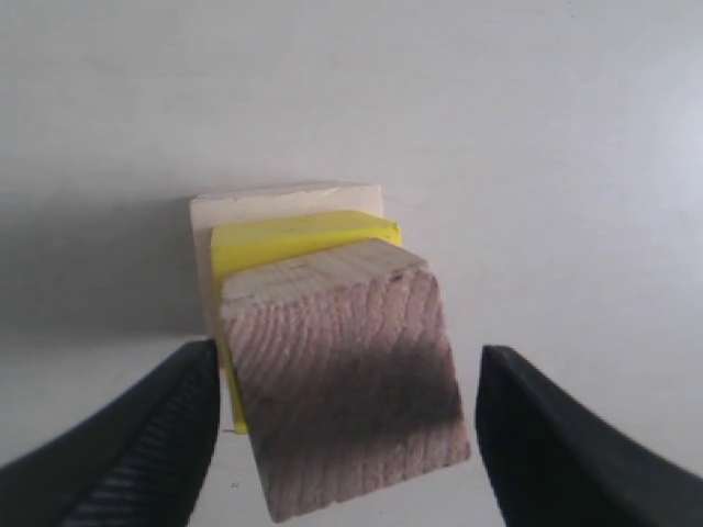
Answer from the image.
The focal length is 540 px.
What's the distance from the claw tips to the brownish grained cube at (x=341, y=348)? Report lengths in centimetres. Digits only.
1.0
